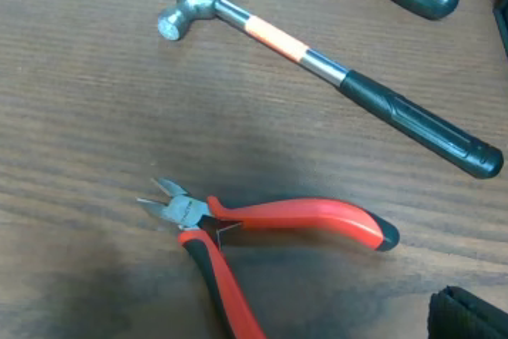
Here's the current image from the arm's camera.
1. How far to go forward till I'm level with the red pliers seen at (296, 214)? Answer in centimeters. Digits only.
9.0
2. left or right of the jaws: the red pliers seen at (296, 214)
right
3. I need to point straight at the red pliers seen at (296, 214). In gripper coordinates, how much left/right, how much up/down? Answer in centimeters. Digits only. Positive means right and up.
(3.8, -3.8)
